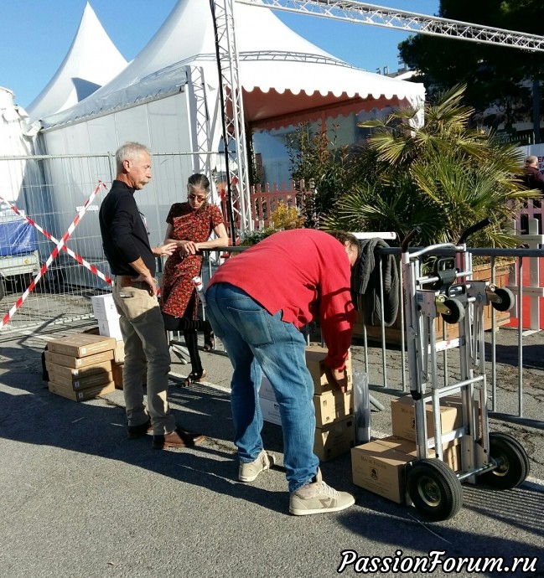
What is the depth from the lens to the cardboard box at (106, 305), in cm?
634.8
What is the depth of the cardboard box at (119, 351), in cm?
587.1
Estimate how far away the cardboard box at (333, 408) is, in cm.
385.9
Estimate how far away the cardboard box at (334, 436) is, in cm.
395.5
